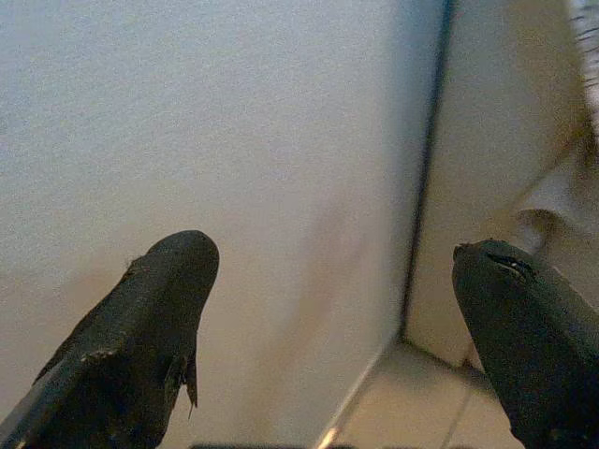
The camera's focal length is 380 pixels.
Q1. In this picture, how far from the camera is the surface at (x=152, y=381)? Tell me briefly.
A1. Somewhere near 0.07 m.

Q2. what is distance of the surface at (x=117, y=430) to the camera
Tell me briefly.
A2. Estimated at 0.06 m.

Q3. what is distance of the surface at (x=253, y=104) to the camera
Answer in a sentence.
A3. I'd estimate 0.25 m.

Q4. Tell me the distance from the viewpoint to the surface at (x=44, y=21). Answer in a sentence.
A4. The surface at (x=44, y=21) sits about 0.15 m away.

Q5. Let me check the distance from the surface at (x=253, y=104) to the surface at (x=117, y=430). Tell me briefly.
A5. Approximately 0.22 m.

Q6. What's nearer the camera in this picture, the surface at (x=458, y=360) or the surface at (x=575, y=161)? Answer in a sentence.
A6. The surface at (x=575, y=161) is nearer the lens.

